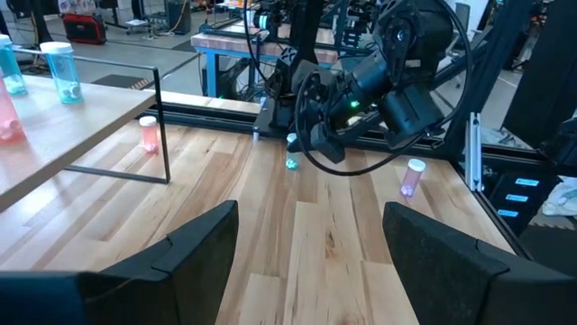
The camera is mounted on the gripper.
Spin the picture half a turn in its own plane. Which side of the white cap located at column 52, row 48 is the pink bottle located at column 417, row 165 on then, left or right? Left.
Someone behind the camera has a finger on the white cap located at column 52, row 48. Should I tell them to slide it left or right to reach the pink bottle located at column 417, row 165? Right.
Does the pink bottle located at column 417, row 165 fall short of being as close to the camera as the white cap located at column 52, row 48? Yes.
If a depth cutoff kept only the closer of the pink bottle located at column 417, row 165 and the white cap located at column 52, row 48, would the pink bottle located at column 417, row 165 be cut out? Yes.
